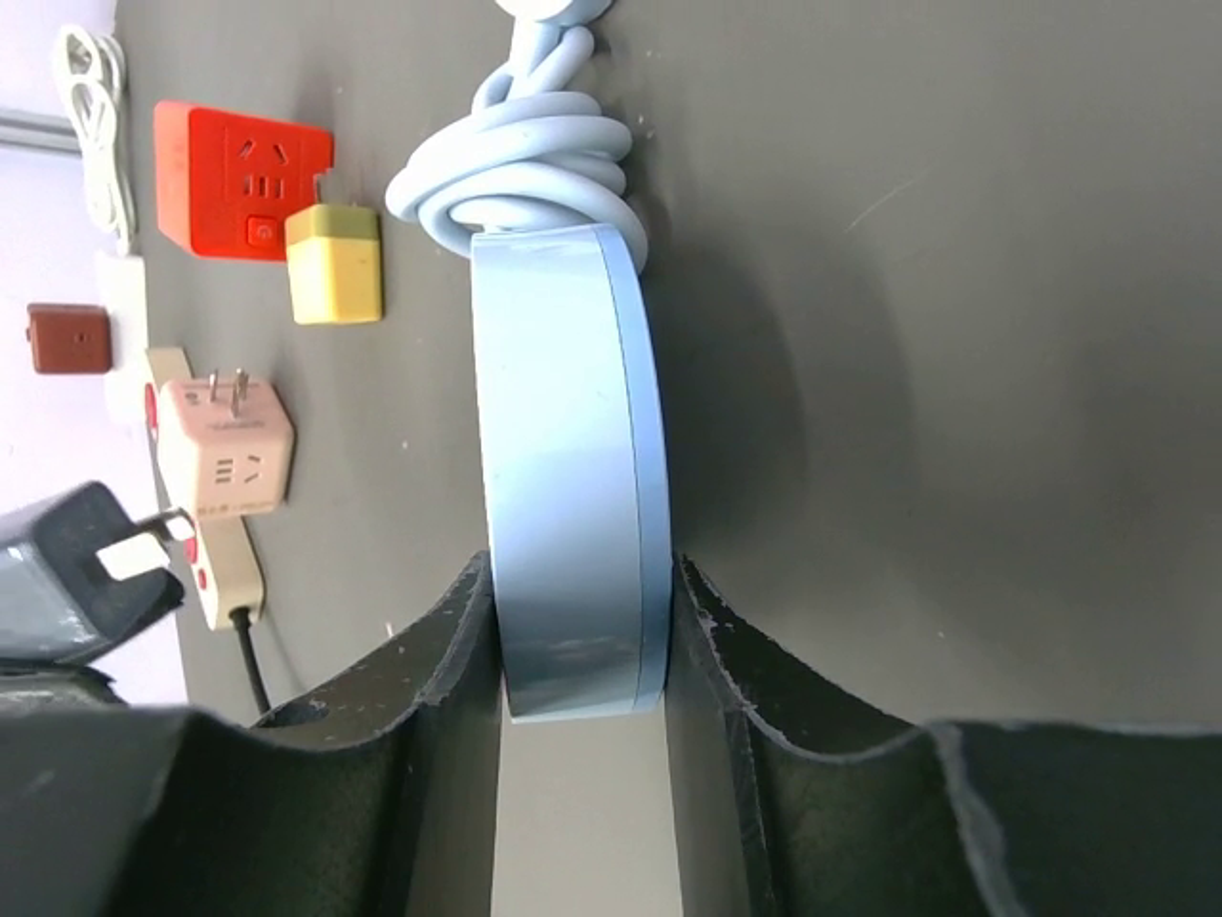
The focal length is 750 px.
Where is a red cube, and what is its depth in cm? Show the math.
Position in the image: (235, 176)
Endpoints: (223, 258), (248, 115)
Size in the image = sqrt((248 - 223)**2 + (258 - 115)**2) = 145 px
True size ~ 6.0 cm
Depth = focal length * true size / size in the image = 750 * 6.0 / 145 = 31.0 cm
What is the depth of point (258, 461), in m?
0.41
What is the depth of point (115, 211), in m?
0.70
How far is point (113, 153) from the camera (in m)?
0.69
